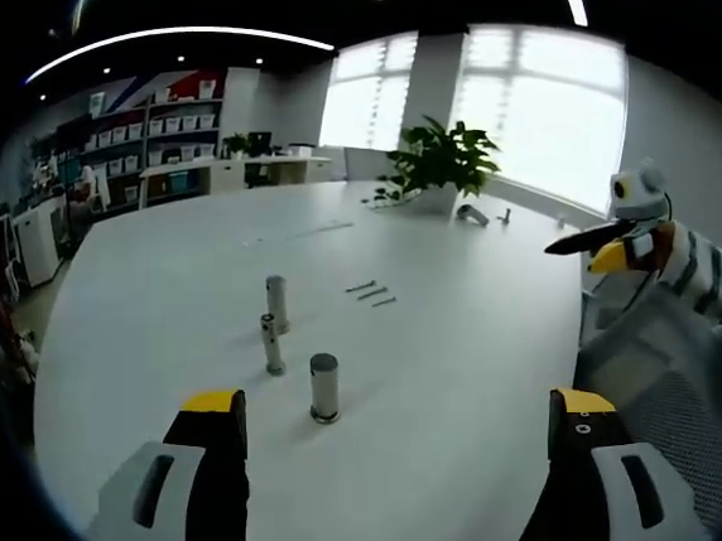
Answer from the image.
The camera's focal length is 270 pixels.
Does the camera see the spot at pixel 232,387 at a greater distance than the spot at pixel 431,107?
no
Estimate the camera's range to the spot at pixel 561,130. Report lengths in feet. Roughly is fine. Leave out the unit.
5
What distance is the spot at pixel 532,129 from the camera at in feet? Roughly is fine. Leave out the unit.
6
